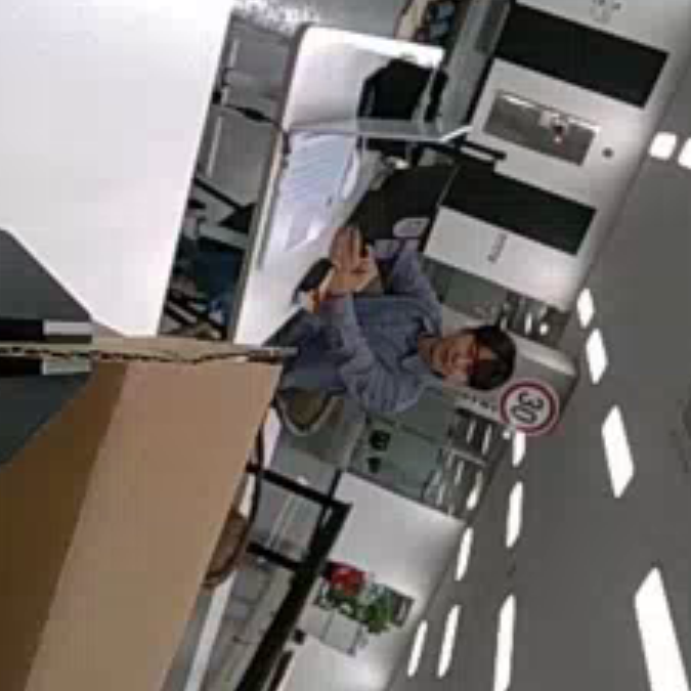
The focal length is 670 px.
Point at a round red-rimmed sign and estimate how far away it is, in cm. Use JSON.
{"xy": [529, 403], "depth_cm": 496.9}
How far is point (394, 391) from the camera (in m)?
1.97
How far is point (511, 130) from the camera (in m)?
9.97
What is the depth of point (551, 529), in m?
6.53
